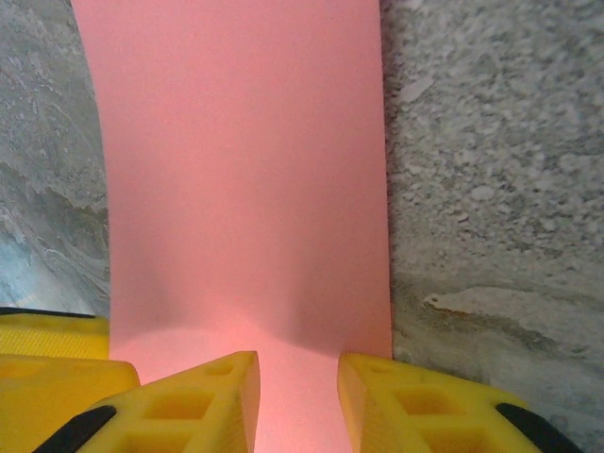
### Okay, point (324,385) versus point (373,59): which one's closer to the camera?
Point (373,59)

### depth of the flat paper at (244,169)
9.0 centimetres

### What's the distance from my viewpoint to point (344,335)?
8.7 centimetres

### Estimate the distance between the camera and point (307,129).
7.6 centimetres

### camera to point (207,297) distance pls
11.4 centimetres

### How much distance lies between the flat paper at (244,169) and point (210,176), point to point?
1.3 centimetres

### What's the depth to point (276,174)?
8.4 centimetres

